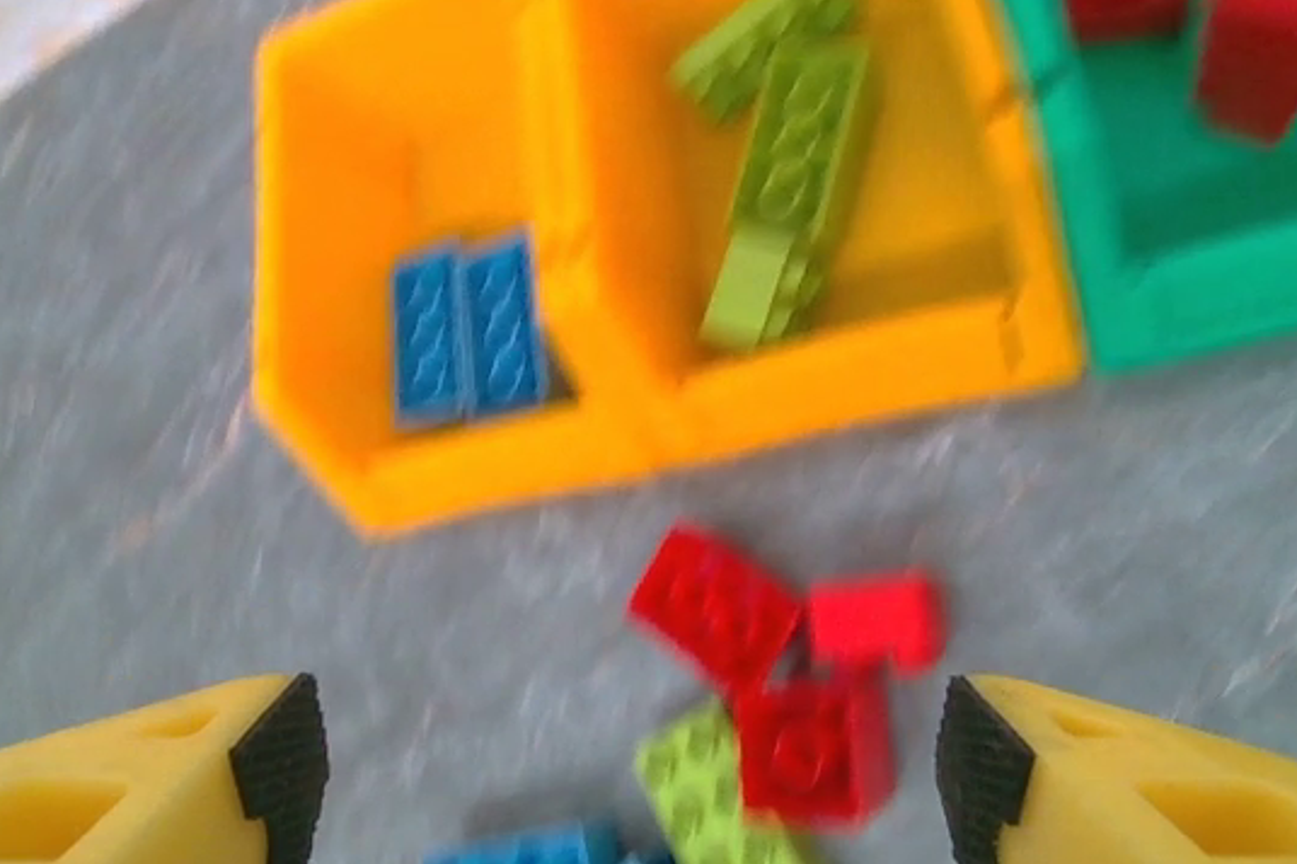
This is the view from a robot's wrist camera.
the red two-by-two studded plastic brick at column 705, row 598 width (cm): 4.7
